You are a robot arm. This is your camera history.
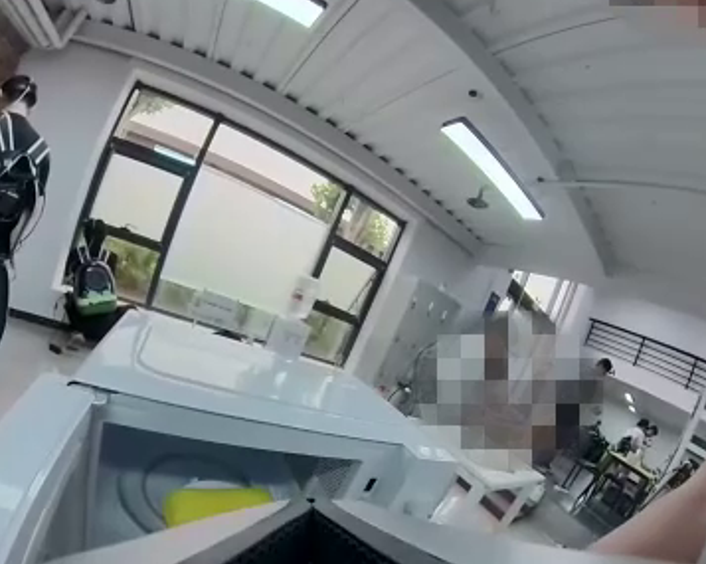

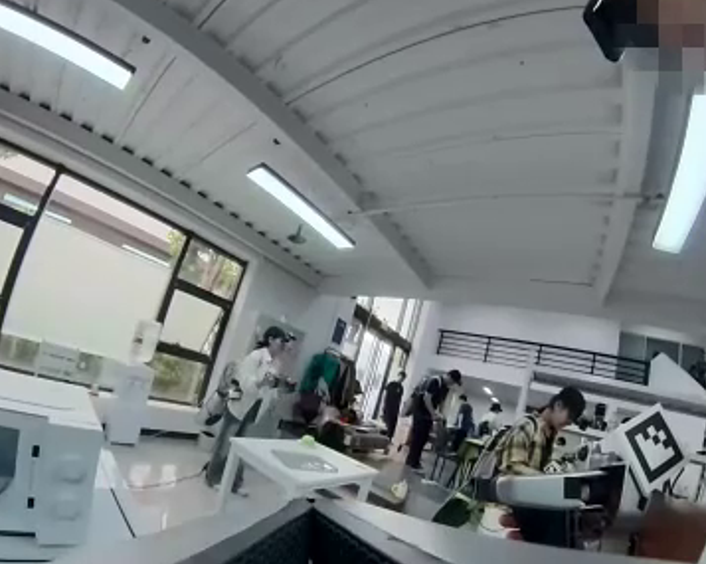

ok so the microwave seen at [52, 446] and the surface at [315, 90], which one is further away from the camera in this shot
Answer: The surface at [315, 90]
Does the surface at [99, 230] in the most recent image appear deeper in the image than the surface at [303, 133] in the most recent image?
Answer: Yes
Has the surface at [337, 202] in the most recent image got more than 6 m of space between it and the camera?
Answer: No
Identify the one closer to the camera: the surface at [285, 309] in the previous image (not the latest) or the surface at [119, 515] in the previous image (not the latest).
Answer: The surface at [119, 515] in the previous image (not the latest)
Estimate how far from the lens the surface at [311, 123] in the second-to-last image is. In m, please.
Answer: 3.04 m
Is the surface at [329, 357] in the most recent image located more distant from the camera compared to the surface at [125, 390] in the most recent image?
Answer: Yes
